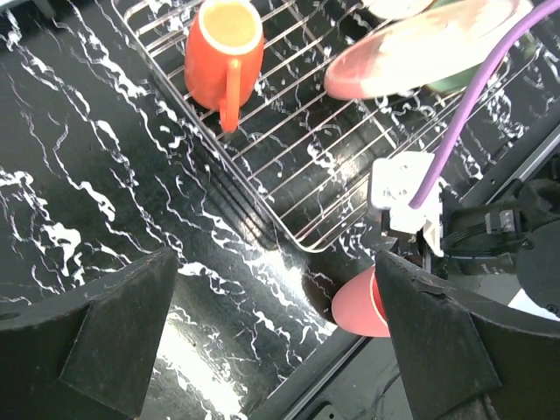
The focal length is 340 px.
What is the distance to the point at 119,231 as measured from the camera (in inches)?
15.03

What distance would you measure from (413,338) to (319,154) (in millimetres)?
364

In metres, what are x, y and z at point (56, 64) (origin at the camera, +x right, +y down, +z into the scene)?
(-0.257, -0.170, 0.386)

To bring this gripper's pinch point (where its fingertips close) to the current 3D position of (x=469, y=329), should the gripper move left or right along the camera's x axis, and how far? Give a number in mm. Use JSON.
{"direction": "right", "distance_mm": 45}

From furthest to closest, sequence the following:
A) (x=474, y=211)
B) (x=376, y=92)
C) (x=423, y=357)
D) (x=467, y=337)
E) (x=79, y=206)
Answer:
(x=79, y=206)
(x=376, y=92)
(x=474, y=211)
(x=423, y=357)
(x=467, y=337)

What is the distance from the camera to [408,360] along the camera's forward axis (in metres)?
0.114

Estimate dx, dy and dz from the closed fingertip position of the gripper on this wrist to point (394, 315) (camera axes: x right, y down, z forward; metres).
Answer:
(0.044, 0.019, -0.022)

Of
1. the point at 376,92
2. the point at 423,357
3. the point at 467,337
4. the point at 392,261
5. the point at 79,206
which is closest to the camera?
the point at 467,337

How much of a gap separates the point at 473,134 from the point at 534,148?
12.1 cm

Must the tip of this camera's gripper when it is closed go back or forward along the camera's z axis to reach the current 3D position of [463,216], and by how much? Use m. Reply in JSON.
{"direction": "forward", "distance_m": 0.126}

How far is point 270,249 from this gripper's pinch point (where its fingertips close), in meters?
0.275

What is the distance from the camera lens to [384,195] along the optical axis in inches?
9.22

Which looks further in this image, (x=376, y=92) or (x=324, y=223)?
(x=324, y=223)

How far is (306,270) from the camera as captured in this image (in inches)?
16.95

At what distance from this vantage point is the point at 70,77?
38.8 cm

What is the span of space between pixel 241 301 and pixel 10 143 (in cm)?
30.7

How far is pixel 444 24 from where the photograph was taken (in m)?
0.351

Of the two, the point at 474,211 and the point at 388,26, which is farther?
the point at 388,26

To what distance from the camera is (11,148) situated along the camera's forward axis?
1.198 ft

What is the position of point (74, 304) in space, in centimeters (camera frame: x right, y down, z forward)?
(-5.1, 2.3, 8.4)

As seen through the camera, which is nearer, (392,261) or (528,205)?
(392,261)

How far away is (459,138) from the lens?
0.515 meters

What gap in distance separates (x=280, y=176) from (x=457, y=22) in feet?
0.818

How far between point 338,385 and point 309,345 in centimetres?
6.3

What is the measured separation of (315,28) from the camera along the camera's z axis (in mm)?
475

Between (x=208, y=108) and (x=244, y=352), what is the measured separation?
297mm

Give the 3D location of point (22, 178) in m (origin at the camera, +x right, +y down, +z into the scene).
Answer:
(-0.280, -0.037, 0.364)
